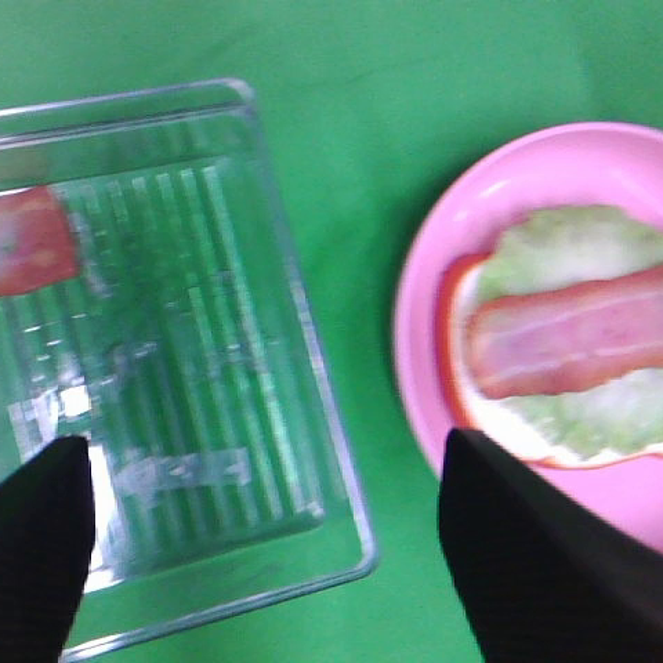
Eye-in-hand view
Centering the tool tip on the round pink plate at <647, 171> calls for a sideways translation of 186 millimeters to the right.
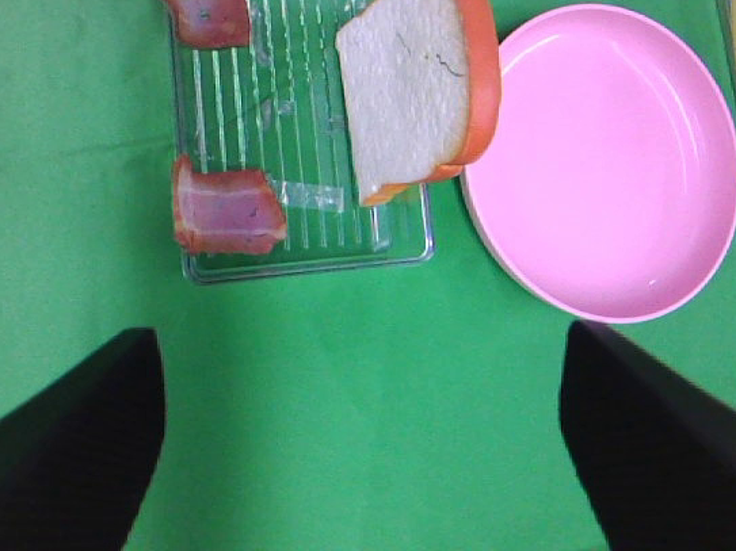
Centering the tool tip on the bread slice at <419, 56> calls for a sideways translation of 31 millimeters to the right.
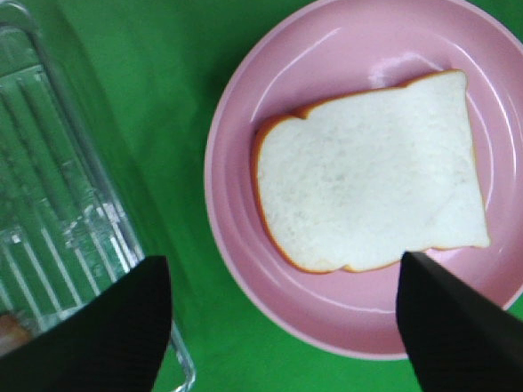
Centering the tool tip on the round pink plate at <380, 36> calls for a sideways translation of 58 millimeters to the right.
